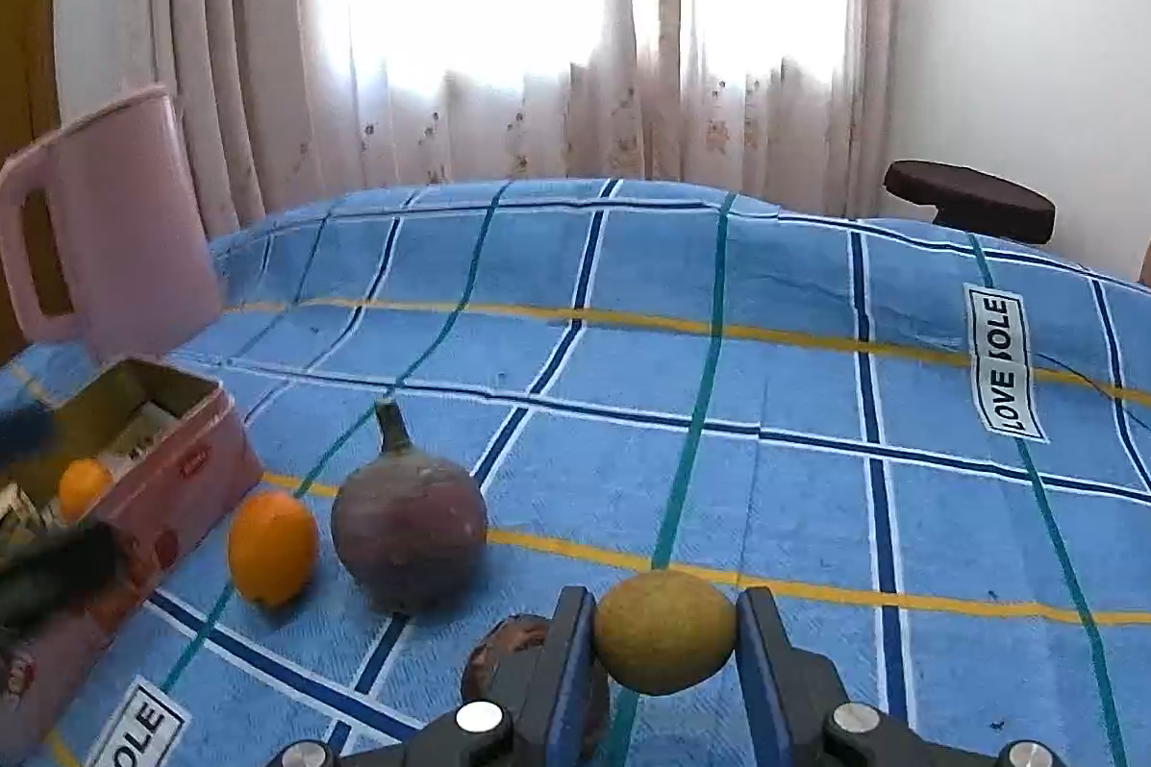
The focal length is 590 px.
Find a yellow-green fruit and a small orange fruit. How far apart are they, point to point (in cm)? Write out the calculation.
Yellow-green fruit: pixel (662, 630), depth ≈ 10.8 cm
Small orange fruit: pixel (271, 538), depth ≈ 16.3 cm
Difference in the image plane ≈ 12.9 cm
Depth difference = 16.3 − 10.8 = 5.5 cm
Distance = √(difference in the image plane² + depth difference²) = √(12.9² + 5.5²) = 14.0 cm
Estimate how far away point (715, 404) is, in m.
0.262
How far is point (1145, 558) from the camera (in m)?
0.180
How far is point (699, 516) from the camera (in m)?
0.208
